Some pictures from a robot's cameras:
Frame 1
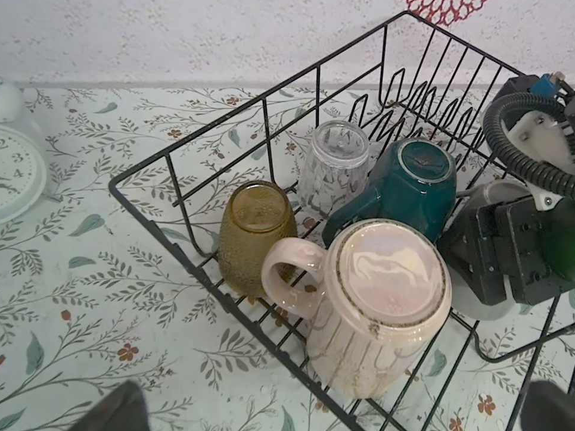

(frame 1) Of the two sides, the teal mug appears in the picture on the right.
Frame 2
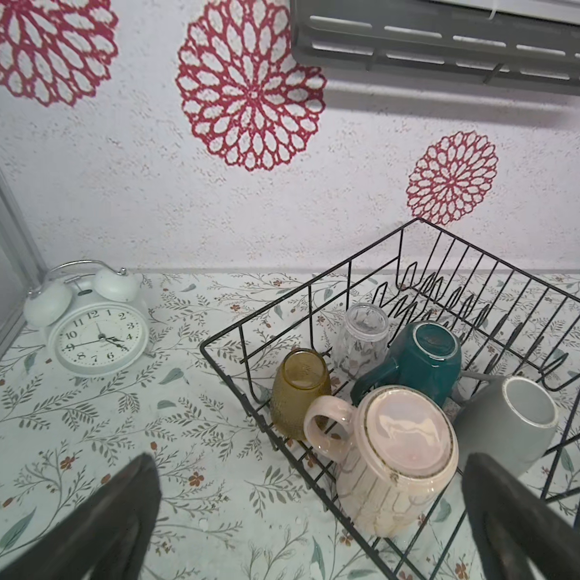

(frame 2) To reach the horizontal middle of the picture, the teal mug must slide left.
